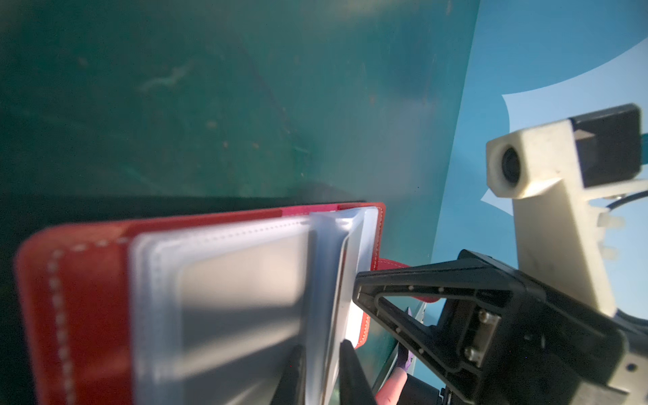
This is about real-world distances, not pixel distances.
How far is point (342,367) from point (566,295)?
They're about 4.3 inches apart.
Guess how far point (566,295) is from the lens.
Roughly 4.1 inches from the viewpoint.
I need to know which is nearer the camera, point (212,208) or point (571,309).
The nearer one is point (212,208).
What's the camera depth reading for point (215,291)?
It's roughly 2.6 inches from the lens.
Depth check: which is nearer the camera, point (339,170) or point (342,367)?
Point (342,367) is the nearer one.
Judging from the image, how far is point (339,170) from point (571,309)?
Approximately 4.5 inches.
